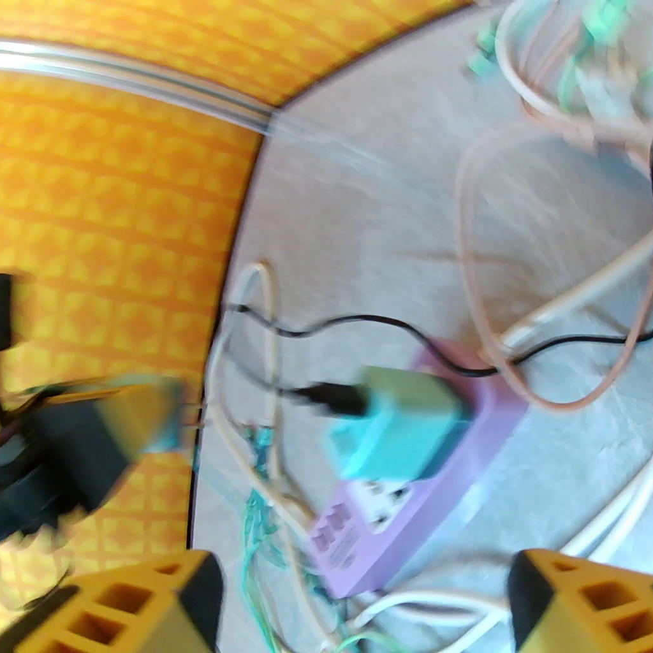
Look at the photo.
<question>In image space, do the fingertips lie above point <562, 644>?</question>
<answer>yes</answer>
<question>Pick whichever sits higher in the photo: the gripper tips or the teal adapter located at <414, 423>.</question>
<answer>the teal adapter located at <414, 423></answer>
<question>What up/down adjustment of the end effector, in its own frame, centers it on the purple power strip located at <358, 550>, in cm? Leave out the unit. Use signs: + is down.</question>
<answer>10.6</answer>
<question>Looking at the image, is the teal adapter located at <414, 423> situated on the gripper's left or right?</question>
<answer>right</answer>
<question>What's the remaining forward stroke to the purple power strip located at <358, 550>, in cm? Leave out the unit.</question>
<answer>8.1</answer>
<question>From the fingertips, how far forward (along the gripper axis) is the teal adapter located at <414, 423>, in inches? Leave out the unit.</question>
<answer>2.5</answer>
